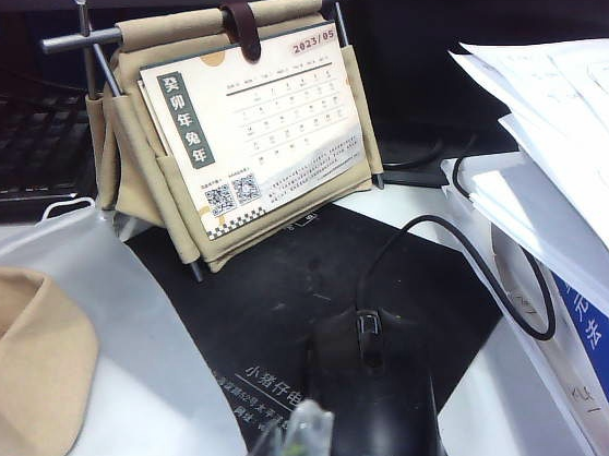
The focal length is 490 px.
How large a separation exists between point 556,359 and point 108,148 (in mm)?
292

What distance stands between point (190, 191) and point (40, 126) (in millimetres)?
189

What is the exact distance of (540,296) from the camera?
0.907 feet

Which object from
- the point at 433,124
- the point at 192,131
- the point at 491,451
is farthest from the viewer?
the point at 433,124

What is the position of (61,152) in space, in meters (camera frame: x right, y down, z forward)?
(-0.188, -0.059, 0.397)

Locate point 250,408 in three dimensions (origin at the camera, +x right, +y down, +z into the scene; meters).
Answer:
(-0.027, 0.090, 0.247)

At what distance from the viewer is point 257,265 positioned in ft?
1.11

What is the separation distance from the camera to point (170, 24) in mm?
310

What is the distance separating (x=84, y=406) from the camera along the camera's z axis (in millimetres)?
249

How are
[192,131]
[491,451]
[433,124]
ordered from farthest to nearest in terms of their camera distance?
[433,124], [192,131], [491,451]

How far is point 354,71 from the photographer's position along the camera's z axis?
0.40 metres

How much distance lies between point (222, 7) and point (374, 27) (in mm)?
134

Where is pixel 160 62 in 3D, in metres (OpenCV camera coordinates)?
(-0.086, -0.100, 0.307)

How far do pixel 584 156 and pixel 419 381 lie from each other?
0.13m

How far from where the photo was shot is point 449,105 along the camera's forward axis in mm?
427

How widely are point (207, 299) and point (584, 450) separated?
0.22 meters

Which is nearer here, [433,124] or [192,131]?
[192,131]

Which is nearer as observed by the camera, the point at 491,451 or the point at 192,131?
the point at 491,451

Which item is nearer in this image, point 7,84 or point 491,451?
point 491,451

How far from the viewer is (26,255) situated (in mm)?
348

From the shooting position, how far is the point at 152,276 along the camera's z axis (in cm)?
33.2

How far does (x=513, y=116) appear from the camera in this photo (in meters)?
0.26

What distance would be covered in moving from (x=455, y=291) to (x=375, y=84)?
0.706ft
